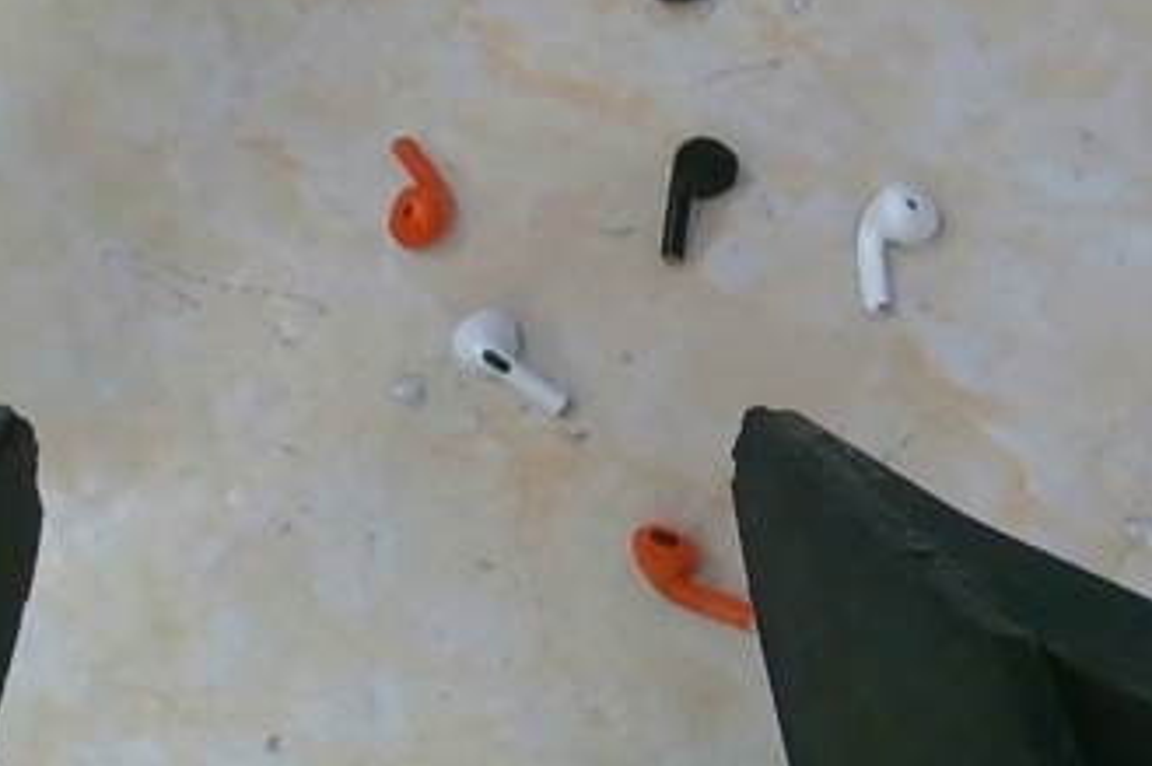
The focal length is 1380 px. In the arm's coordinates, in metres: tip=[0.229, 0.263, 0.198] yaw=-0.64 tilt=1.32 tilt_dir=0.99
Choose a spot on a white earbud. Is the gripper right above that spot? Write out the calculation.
White earbud: pixel (901, 218)
Spot straight below the gripper: (563, 675)
Error right in the image ≈ 0.086 m
Error up in the image ≈ 0.101 m
Image right, in the arm's axes = (cos(yaw), sin(yaw)) = (cos(-0.64), sin(-0.64)) = (0.802, -0.597)
Image up, in the arm's axes = (-sin(yaw), cos(yaw)) = (0.597, 0.802)
Move = error right * image right + error up * image up = 0.086 * (0.802, -0.597) + 0.101 * (0.597, 0.802) = (0.129, 0.030) m
Goal = tip + move = (0.229, 0.263) + (0.129, 0.030) = (0.358, 0.293) m
Distance to move = sqrt(0.129^2 + 0.030^2) = 0.132 m
Lined up (within 0.02 m)? 0.132 >= 0.02, so no
